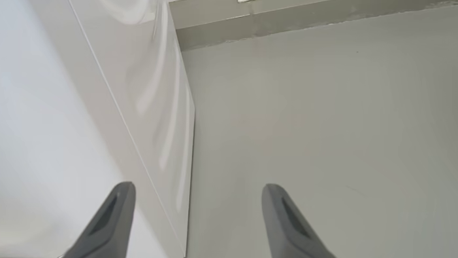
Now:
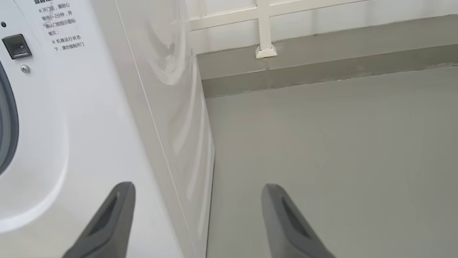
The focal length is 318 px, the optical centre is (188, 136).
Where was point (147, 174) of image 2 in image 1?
[97, 142]
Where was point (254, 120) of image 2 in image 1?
[237, 73]
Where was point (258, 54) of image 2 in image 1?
out of view
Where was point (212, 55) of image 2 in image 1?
[187, 2]
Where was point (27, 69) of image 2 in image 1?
out of view
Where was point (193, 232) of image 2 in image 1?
[169, 207]
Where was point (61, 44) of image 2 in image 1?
out of view
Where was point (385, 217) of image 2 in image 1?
[388, 175]
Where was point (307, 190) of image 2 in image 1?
[299, 149]
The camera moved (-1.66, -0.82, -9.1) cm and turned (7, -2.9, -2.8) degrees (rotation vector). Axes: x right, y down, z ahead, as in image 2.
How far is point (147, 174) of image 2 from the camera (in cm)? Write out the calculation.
In image 1: (97, 142)
Lens distortion: small
Corrected for the turn = (97, 142) rotated by (-7, 2.9, 2.8) degrees = (112, 177)
Parallax in x = 112 - 147 = -35 px
Pixels from centre = 112 - 188 = -76 px
Depth = (focal length · move right - pixels from centre · move ahead) / parallax = (318 · (-1.66) - (-76) · (-9.1)) / (-35) = (-527.88 - 691.6) / (-35) = -1219.48 / (-35) = 34.8 cm
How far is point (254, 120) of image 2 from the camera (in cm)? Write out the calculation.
In image 1: (237, 73)
Lens distortion: small
Corrected for the turn = (237, 73) rotated by (-7, 2.9, 2.8) degrees = (255, 115)
Parallax in y = 115 - 120 = -5 px, too small to triangulate
Depth by eye ≈ 88.8 cm
